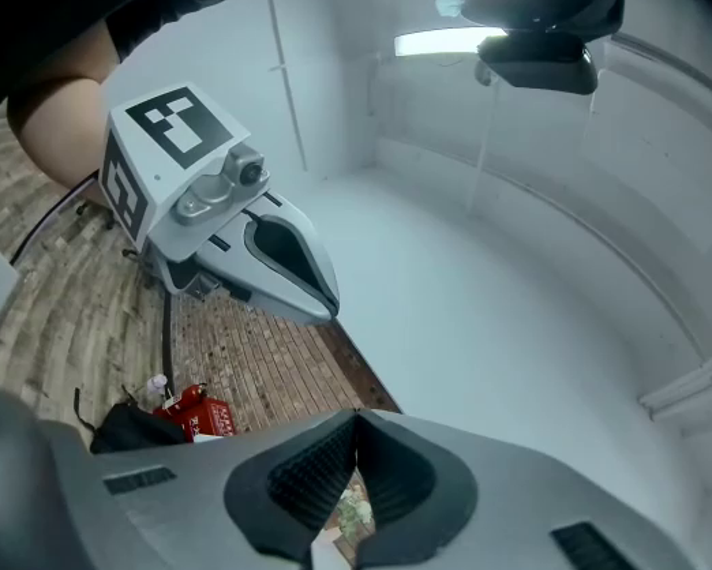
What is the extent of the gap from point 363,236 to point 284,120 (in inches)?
62.19

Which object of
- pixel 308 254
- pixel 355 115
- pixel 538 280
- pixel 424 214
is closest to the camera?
pixel 308 254

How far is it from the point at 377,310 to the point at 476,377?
685 mm

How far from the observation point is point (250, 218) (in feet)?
0.444

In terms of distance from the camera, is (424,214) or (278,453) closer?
(278,453)

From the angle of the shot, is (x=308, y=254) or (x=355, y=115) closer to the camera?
(x=308, y=254)

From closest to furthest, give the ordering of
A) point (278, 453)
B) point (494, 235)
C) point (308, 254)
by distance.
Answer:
point (278, 453), point (308, 254), point (494, 235)

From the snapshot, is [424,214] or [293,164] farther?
[293,164]

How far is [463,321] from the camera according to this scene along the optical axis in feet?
3.770

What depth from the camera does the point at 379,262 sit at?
1521 mm

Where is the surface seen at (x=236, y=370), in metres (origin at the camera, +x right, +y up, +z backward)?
(-0.811, -0.562, -1.204)

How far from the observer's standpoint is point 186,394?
0.959m

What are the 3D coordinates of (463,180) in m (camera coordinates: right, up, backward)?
(1.035, 1.038, -1.797)

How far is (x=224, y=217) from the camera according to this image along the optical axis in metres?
0.122

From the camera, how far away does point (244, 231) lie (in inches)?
5.13

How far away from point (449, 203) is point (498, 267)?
0.944 m

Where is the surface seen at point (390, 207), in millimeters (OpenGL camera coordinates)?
(346, 777, -2012)

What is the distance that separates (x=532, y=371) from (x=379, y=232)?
1.501 metres

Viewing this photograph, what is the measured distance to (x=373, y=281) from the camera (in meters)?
1.404

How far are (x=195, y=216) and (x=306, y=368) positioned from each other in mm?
1243

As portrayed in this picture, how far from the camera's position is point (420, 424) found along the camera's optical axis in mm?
82

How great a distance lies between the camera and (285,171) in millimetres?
2256

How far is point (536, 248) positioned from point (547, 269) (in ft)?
0.656
